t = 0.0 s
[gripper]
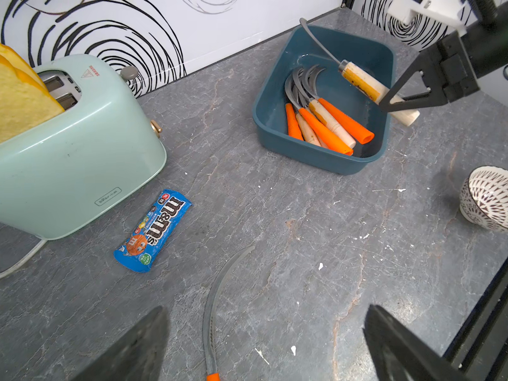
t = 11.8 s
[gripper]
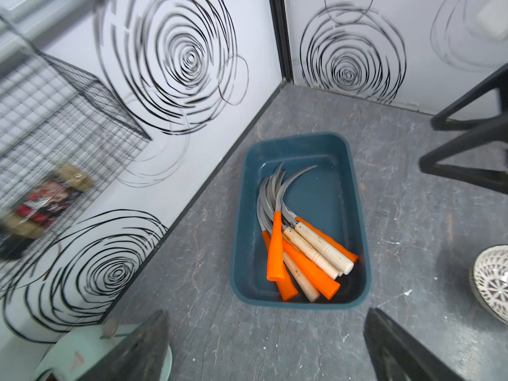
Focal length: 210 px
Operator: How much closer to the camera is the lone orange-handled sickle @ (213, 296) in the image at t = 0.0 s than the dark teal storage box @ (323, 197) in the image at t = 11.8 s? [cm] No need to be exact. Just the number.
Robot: 18
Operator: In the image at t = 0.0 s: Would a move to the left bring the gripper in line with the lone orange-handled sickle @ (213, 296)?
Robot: yes
